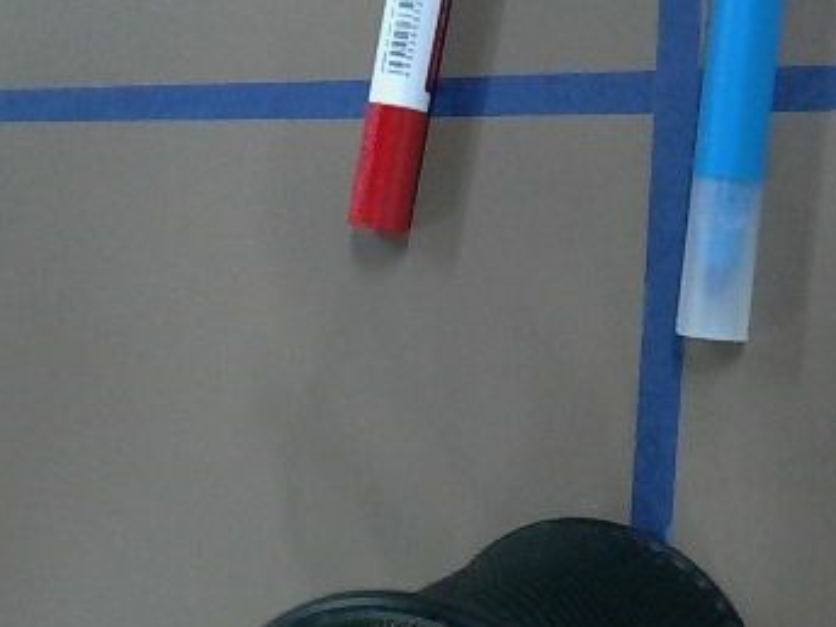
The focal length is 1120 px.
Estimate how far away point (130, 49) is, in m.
0.324
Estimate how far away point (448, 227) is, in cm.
28.2
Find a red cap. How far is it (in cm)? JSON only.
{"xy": [394, 130], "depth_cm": 27.5}
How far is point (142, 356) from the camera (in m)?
0.321
